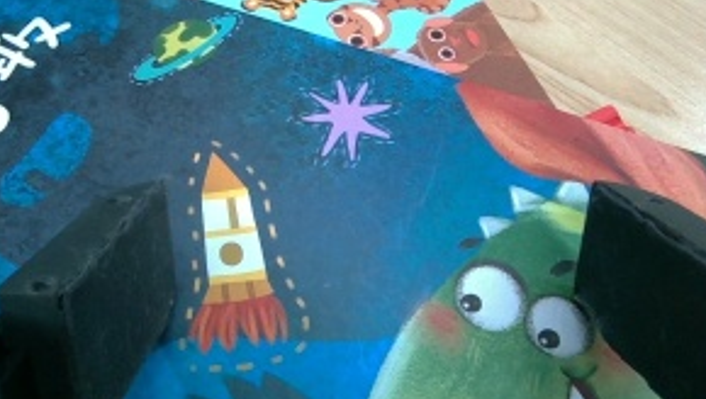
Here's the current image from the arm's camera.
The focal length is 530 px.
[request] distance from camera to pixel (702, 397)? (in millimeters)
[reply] 69 mm
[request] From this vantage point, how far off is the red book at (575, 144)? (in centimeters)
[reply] 12.0 cm
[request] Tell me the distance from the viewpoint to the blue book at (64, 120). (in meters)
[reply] 0.119 m
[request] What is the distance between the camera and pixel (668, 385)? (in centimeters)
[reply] 7.4 cm
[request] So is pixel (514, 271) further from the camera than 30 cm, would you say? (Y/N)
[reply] N
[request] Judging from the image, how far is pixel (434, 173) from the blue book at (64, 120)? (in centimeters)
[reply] 8.5 cm
